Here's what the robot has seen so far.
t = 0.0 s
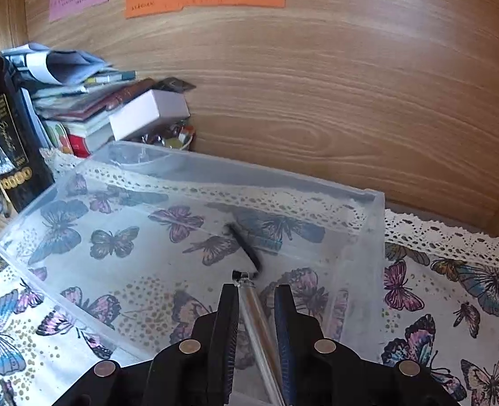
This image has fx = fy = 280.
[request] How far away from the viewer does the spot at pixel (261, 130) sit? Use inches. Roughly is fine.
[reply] Somewhere near 13 inches.
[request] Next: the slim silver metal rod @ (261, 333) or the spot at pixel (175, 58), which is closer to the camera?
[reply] That would be the slim silver metal rod @ (261, 333).
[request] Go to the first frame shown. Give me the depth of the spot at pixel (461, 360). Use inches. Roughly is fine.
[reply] The depth is 6 inches.
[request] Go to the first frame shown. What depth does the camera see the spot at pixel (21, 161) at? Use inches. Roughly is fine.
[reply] About 10 inches from the camera.
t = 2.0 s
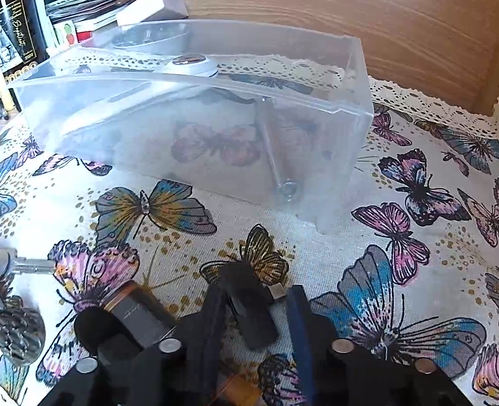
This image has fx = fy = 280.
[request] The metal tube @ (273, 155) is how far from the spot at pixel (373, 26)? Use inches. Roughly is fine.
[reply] The distance is about 12 inches.
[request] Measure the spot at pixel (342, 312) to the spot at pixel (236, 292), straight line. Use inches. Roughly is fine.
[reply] Roughly 2 inches in a straight line.
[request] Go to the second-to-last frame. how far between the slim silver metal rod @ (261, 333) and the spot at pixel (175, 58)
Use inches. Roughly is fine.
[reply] My estimate is 13 inches.
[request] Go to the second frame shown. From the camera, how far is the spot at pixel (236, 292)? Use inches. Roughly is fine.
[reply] The camera is 5 inches from the spot at pixel (236, 292).
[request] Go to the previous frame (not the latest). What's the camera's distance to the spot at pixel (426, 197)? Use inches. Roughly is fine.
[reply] Around 12 inches.
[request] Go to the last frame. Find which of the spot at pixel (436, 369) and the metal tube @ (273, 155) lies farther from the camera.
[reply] My answer is the metal tube @ (273, 155).
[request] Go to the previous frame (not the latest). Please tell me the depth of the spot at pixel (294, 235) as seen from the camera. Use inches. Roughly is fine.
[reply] Its depth is about 10 inches.
